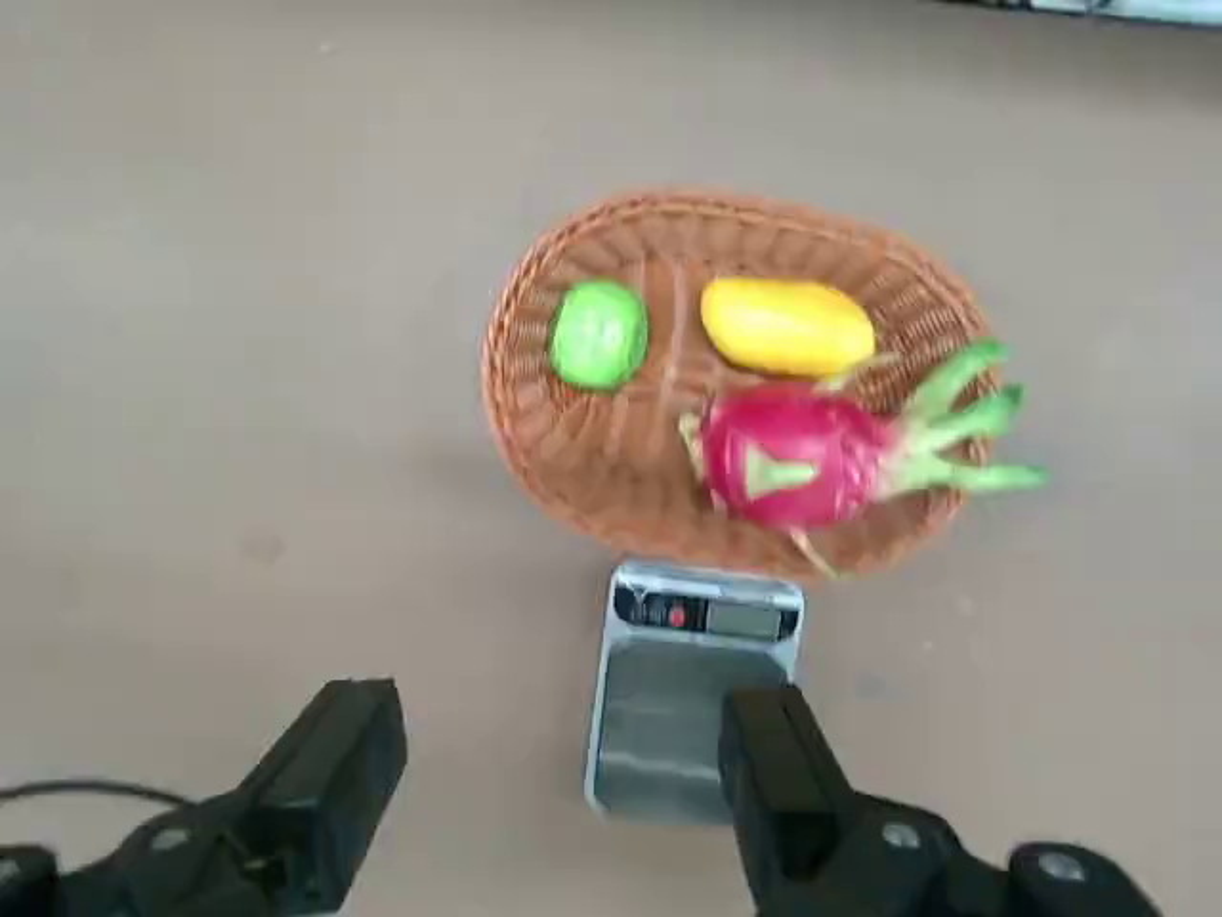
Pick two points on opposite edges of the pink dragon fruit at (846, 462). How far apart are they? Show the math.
True size ≈ 20.0 cm
Edge pixels: (716, 502), (1016, 411)
Apparent size = √((1016 − 716)² + (502 − 411)²) = 313 px
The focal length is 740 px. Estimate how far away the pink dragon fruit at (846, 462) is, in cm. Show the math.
Depth = focal length × true size ÷ apparent size = 740 × 20.0 ÷ 313 = 47.3 cm
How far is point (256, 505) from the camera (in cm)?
57.6
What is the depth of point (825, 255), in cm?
49.5
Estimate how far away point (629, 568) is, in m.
0.56
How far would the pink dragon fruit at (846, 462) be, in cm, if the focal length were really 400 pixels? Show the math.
Depth = focal length × true size ÷ apparent size = 400 × 20.0 ÷ 313 = 25.6 cm
